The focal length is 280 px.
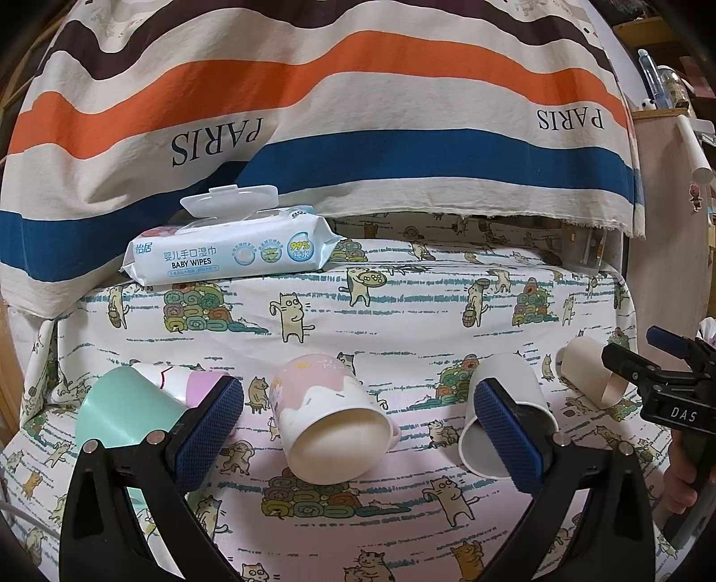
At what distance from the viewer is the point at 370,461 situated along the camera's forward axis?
0.199 metres

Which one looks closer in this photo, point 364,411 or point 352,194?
point 364,411

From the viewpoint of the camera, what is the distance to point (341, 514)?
6.21 inches

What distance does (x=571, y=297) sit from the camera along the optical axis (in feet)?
1.080

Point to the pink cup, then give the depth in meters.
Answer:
(333,425), 0.200 meters

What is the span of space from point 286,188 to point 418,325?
8.59 inches

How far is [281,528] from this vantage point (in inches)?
5.49

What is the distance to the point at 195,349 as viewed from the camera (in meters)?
0.251

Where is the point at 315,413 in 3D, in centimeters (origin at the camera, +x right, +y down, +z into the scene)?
(-2.7, 7.5, 16.9)

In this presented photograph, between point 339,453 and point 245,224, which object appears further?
point 245,224

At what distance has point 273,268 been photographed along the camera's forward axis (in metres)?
0.242

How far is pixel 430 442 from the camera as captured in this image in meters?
0.236

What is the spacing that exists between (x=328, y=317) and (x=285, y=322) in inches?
1.65

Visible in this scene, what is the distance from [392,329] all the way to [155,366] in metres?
0.250

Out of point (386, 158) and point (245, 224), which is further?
point (386, 158)

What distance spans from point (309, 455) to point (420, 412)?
15.0 centimetres

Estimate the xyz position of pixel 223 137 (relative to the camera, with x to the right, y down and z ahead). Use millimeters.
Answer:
(-147, -178, 240)

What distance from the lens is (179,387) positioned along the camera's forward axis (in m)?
0.204
